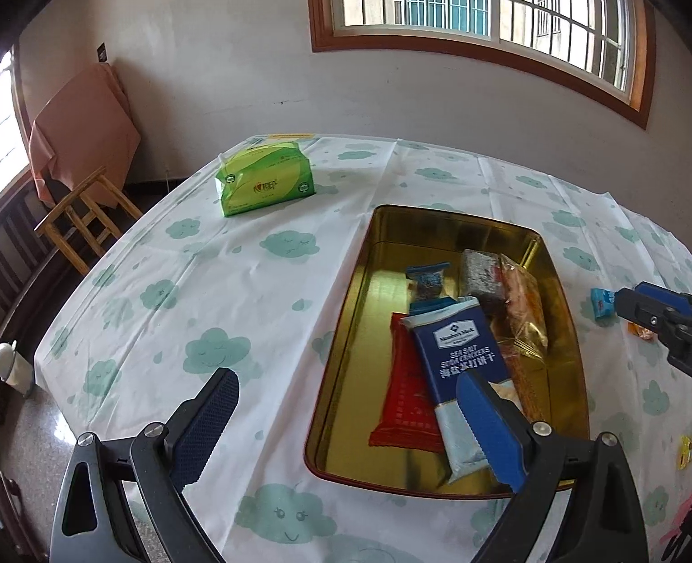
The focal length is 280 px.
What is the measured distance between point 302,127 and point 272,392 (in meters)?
1.32

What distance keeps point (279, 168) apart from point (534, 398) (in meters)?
0.38

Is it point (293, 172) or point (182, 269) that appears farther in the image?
point (293, 172)

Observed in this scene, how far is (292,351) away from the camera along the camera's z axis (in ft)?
0.72

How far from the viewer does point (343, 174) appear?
422 mm

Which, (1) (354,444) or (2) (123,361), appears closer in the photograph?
(1) (354,444)

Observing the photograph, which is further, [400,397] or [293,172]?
[293,172]

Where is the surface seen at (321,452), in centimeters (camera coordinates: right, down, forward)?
(-1.6, 11.5, 16.2)

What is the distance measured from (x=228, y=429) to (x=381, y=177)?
0.38 m

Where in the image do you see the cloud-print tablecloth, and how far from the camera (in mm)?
(168, 274), 292 mm

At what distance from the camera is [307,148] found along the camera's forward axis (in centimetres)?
52.7

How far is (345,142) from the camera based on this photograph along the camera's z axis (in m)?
0.54

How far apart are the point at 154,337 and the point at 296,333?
0.15m

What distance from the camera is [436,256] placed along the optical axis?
283 millimetres

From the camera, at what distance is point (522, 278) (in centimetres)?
21.5

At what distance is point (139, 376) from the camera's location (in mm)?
201

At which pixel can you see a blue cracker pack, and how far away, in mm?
(458,360), 168 mm

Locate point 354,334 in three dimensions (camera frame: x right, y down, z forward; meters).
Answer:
(0.007, 0.043, 0.225)

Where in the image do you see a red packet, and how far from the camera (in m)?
(405, 405), 0.168 m

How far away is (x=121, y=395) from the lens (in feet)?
0.61
